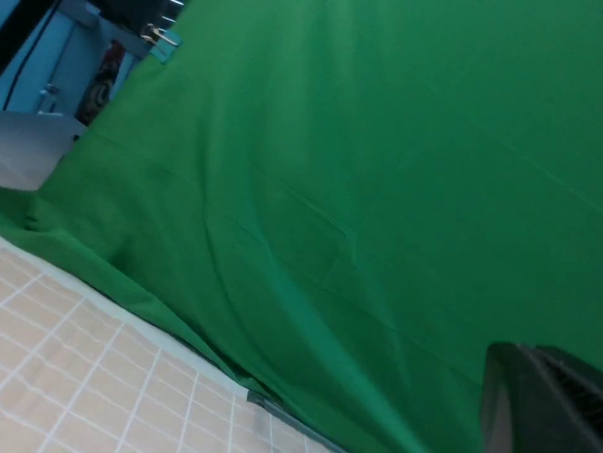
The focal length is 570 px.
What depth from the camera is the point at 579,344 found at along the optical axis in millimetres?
685

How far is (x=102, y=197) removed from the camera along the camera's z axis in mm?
647

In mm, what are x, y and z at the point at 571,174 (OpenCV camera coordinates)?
(312, -60, 652)

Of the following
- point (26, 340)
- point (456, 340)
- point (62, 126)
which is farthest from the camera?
point (62, 126)

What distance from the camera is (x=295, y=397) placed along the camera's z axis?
676 mm

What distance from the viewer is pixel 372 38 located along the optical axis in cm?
62.6

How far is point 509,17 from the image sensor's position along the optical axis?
61.9 cm

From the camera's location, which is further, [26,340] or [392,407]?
[392,407]

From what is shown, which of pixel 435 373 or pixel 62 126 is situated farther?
pixel 62 126

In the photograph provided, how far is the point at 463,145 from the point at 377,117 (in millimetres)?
104

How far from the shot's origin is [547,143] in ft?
2.12

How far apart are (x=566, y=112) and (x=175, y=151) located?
0.44 meters

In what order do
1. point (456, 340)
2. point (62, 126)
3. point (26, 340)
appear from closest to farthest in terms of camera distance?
point (26, 340) < point (456, 340) < point (62, 126)

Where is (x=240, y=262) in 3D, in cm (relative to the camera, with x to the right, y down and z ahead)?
(-7.0, 4.1, 65.5)

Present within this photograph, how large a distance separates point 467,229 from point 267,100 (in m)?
0.28

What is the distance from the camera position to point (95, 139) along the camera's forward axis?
643 millimetres

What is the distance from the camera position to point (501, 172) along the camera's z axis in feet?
2.14

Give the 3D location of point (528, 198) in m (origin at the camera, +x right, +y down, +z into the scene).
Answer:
(0.265, -0.033, 0.657)

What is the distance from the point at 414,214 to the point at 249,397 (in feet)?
0.93

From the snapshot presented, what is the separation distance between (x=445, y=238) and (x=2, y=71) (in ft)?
3.08

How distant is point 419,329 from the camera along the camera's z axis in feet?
2.24

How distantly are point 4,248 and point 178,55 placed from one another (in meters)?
0.27

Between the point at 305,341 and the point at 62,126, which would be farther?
the point at 62,126
